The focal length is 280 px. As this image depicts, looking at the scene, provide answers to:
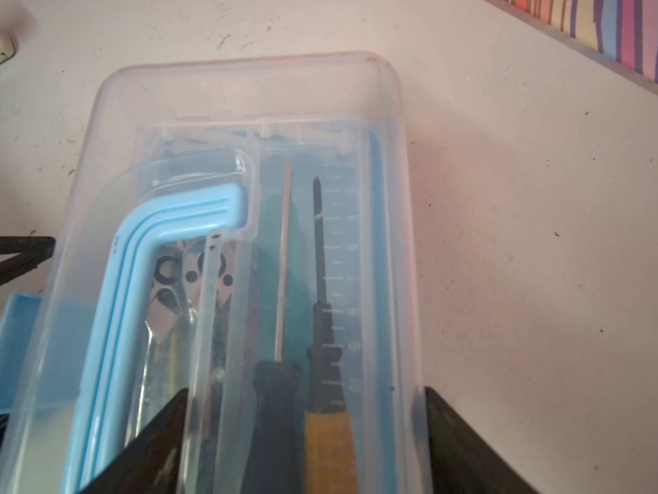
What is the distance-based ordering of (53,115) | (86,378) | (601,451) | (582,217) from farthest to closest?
(53,115)
(582,217)
(601,451)
(86,378)

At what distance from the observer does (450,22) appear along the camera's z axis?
0.29 metres

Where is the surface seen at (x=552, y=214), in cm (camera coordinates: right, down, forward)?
(17.4, -2.4, 23.8)

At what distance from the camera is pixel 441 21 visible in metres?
0.29

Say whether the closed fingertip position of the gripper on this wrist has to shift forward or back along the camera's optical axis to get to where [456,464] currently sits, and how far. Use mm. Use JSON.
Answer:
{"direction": "back", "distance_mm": 18}

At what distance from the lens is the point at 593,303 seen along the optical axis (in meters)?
0.22

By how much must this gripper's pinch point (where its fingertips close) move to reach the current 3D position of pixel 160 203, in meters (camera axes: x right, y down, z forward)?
(-0.056, -0.066, 0.010)

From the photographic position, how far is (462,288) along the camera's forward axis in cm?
22.1

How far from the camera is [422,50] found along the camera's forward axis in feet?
0.93

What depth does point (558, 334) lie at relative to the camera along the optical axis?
21.3cm

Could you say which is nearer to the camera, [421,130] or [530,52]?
[421,130]

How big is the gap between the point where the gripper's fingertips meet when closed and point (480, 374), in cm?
16.3

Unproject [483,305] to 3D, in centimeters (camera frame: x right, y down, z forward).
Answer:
(11.2, 4.1, 21.8)

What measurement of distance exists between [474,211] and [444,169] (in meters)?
0.04

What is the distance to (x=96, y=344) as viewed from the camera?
0.09 m

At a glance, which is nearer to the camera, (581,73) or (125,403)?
(125,403)

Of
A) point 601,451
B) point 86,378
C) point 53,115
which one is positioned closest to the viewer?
point 86,378

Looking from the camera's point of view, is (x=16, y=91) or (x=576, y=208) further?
(x=16, y=91)

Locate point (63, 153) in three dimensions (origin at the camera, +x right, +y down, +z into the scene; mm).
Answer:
(-269, -89, 252)

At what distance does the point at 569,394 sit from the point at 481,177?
0.512ft

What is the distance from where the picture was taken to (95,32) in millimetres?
295

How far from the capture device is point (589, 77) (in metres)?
0.27

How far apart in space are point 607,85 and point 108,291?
39.6 cm

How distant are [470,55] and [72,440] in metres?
0.37

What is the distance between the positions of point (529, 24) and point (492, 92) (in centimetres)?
8.5

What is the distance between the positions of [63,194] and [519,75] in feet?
1.45

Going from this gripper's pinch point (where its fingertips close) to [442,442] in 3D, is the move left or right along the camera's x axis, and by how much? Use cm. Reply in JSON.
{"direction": "right", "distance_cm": 4.2}
